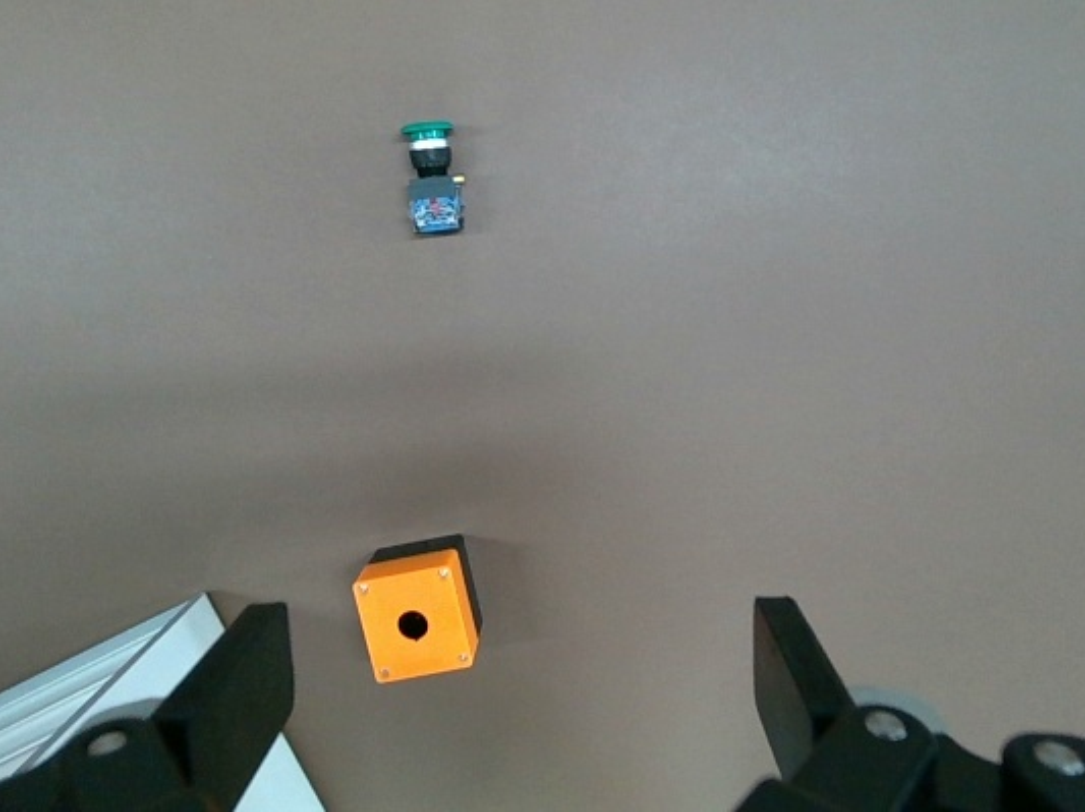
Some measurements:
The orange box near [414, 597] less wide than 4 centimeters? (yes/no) no
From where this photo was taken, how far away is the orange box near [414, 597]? 55.8 centimeters
